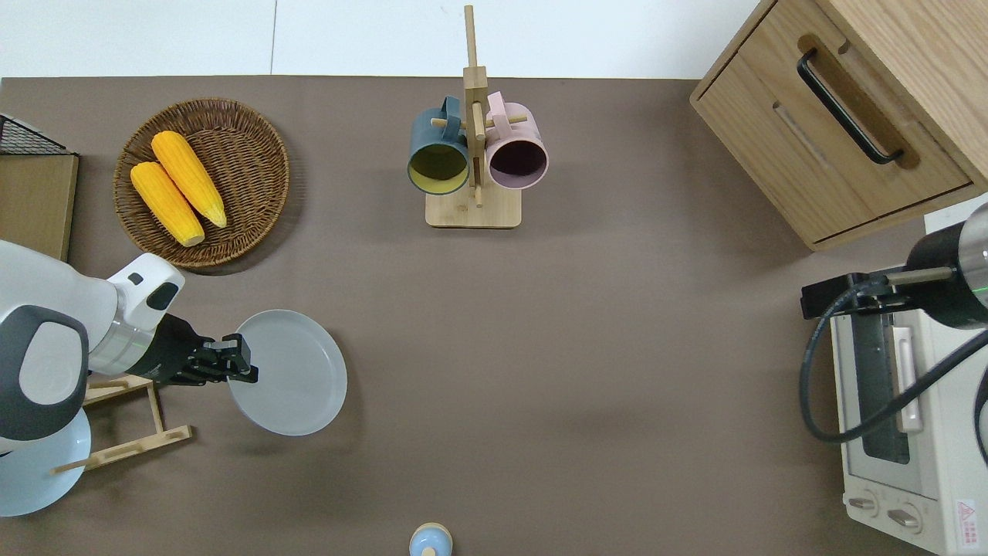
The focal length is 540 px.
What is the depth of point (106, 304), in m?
0.516
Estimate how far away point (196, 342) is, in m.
0.613
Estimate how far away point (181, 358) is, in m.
0.596
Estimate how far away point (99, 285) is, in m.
0.524
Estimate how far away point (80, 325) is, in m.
0.476
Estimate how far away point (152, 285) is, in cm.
54.9
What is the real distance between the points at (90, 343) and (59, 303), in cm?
5.1
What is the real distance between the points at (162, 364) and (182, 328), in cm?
4.4
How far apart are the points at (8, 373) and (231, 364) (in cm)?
28.0
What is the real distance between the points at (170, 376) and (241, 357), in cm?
7.7
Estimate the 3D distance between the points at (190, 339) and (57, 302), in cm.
14.8
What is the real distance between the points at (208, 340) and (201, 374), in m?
0.064
